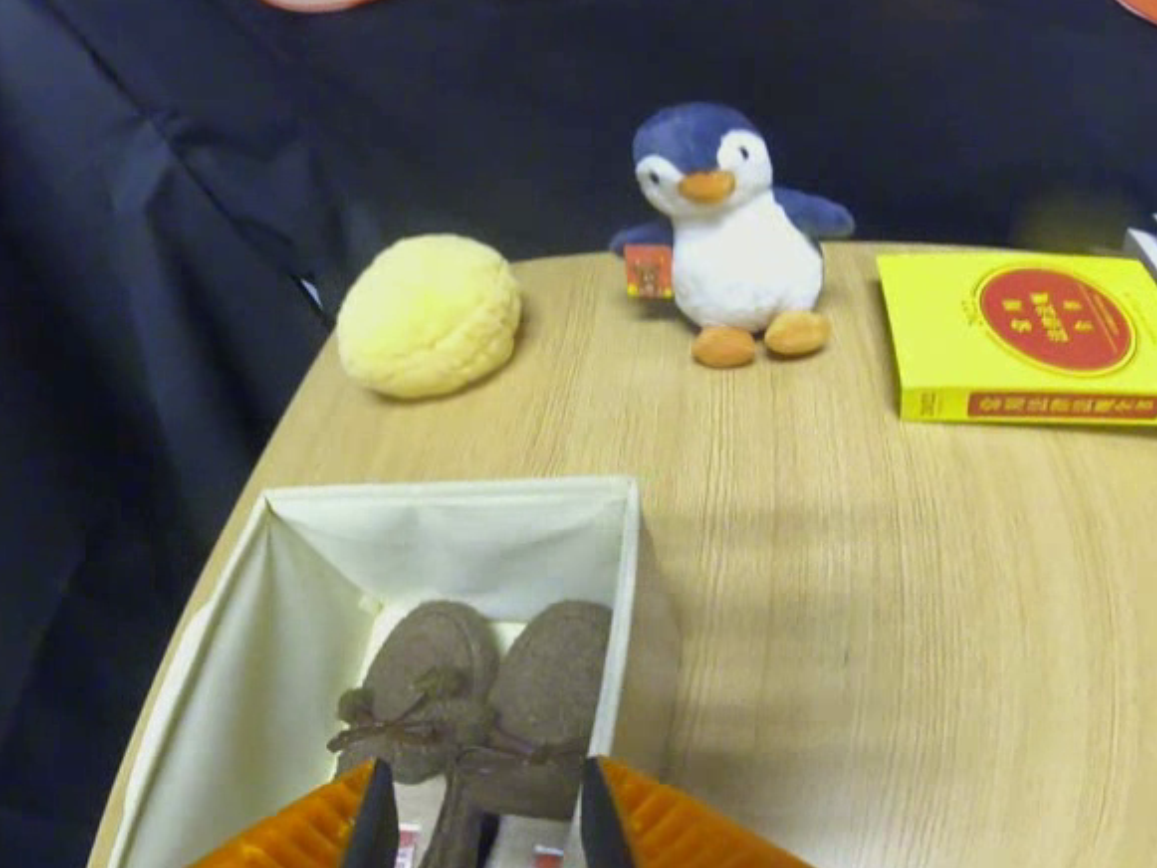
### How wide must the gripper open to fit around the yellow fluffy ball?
Around 16.3 centimeters

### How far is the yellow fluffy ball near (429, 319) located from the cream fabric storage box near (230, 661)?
Around 35.9 centimeters

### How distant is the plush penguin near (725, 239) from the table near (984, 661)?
Around 38.1 centimeters

